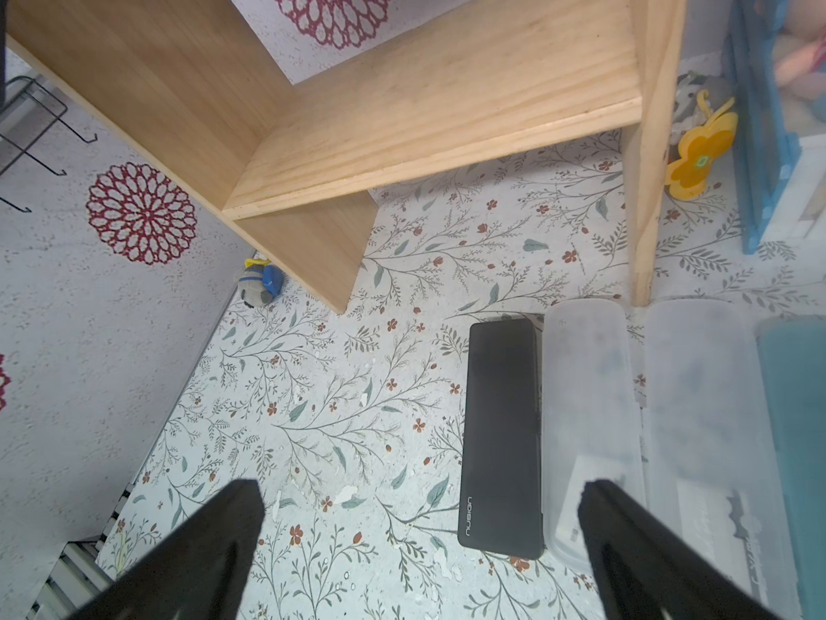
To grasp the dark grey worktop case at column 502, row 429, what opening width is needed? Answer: It measures about 7 cm.
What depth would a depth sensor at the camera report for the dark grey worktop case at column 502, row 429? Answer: Estimated at 32 cm.
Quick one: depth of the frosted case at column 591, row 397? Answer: Depth: 32 cm.
